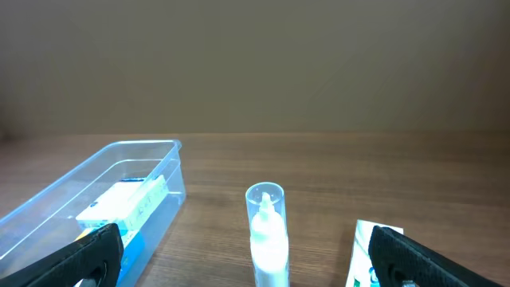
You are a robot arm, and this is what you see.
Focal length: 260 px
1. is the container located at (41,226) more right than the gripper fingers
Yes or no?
No
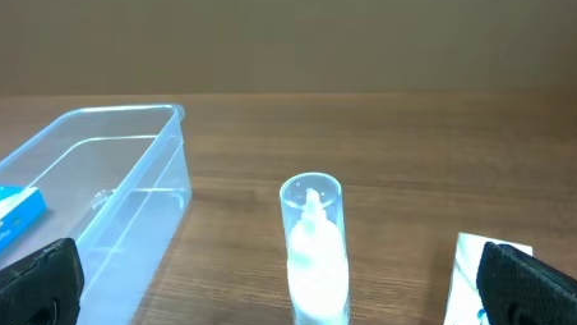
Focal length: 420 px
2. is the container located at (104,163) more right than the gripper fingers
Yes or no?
No
